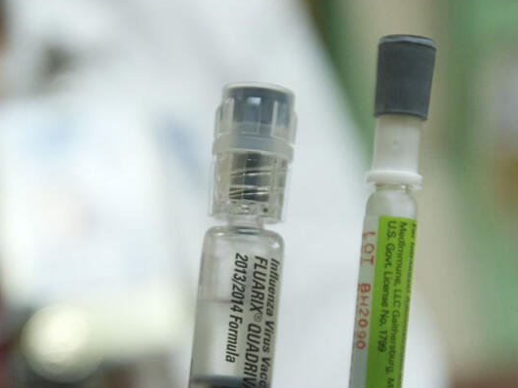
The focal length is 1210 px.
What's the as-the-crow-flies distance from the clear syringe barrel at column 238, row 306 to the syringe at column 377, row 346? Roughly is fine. 0.02 m
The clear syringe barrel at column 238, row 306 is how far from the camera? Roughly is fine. 0.15 m
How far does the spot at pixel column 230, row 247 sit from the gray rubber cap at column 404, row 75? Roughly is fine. 0.03 m
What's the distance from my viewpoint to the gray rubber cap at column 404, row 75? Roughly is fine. 0.15 m
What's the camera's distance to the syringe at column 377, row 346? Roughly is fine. 0.16 m
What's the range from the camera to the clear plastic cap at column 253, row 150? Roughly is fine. 0.15 m
